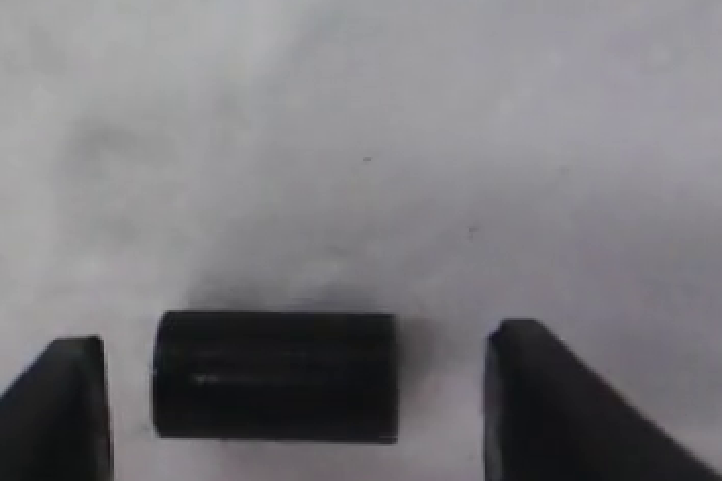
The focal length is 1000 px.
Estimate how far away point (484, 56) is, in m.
0.14
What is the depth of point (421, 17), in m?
0.14
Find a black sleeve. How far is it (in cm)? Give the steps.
Pixel: (276, 373)
Opposite edges: (151, 374), (396, 379)
Size in pixels = sqrt((396 - 151)^2 + (379 - 374)^2) = 245 px
True size: about 3.3 cm
Depth = focal length * true size / size in pixels = 1000 * 3.3 / 245 = 13.5 cm
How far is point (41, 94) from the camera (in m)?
0.15
